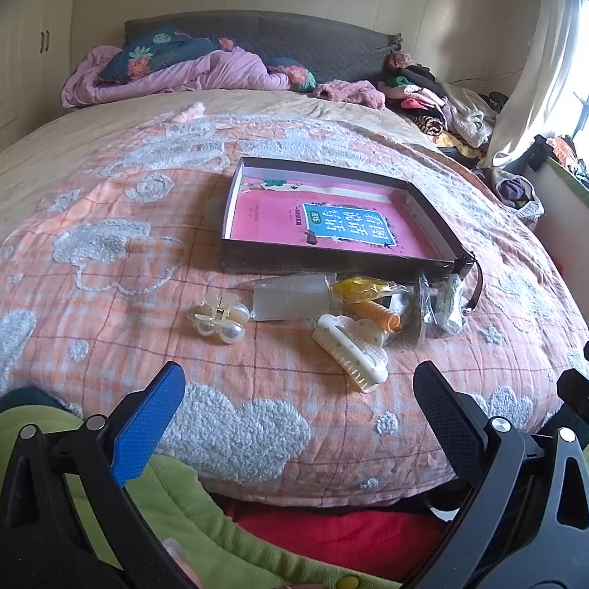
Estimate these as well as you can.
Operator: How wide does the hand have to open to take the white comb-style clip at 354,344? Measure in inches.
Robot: Approx. 1.8 inches.
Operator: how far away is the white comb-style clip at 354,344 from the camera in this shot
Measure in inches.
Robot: Approx. 8.9 inches.
